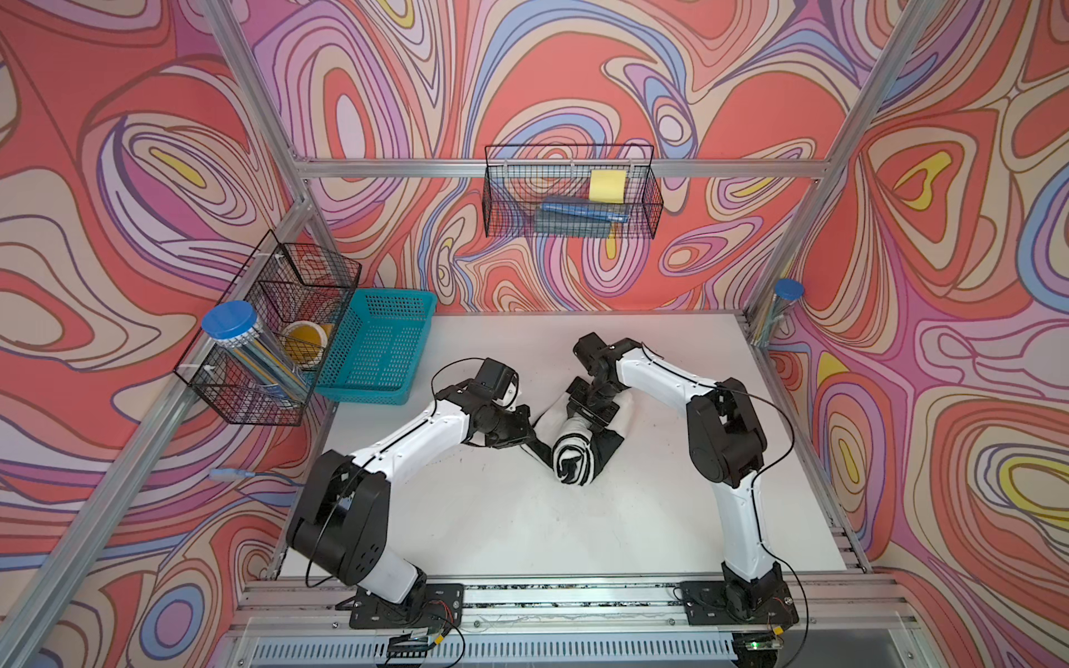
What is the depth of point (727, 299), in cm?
124.7
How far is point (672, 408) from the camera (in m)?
0.631
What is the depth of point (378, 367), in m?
1.098
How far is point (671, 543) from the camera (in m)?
0.820
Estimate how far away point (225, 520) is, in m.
0.730
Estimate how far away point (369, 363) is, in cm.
111.4
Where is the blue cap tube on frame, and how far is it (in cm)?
(786, 292), 103.7 cm
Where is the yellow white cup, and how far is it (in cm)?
(305, 344), 71.6 cm
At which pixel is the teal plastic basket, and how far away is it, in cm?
(374, 355), 112.9 cm
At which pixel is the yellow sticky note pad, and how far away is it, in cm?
(605, 186), 90.9 cm
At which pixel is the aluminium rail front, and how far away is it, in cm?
(586, 607), 76.0 cm
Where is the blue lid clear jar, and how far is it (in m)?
(233, 325), 0.574 m
